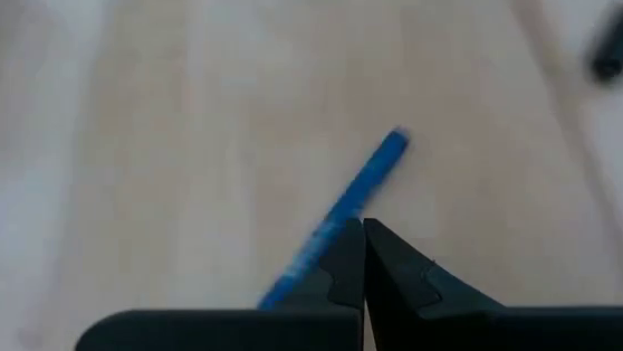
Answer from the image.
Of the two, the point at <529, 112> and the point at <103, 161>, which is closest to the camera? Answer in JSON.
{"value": "point at <529, 112>"}
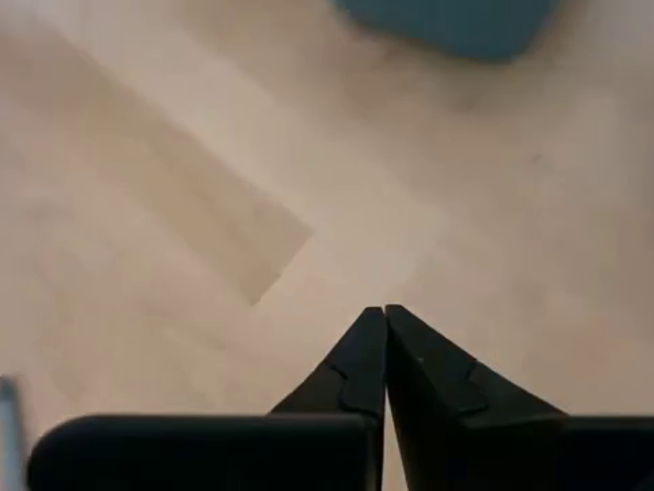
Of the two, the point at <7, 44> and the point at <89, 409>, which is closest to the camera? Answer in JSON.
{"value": "point at <89, 409>"}
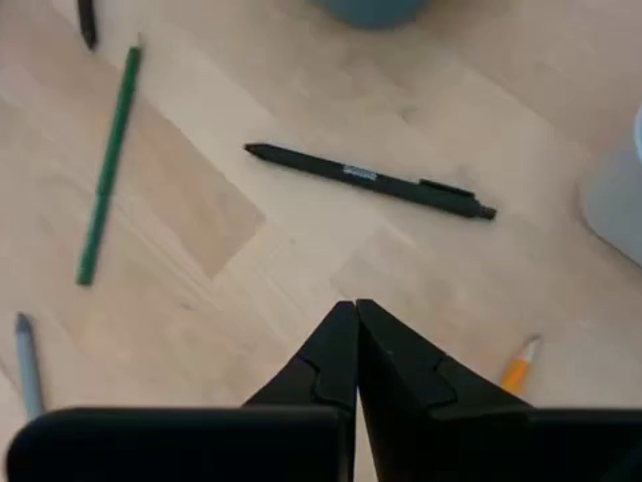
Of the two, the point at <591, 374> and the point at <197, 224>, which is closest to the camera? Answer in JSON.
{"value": "point at <591, 374>"}
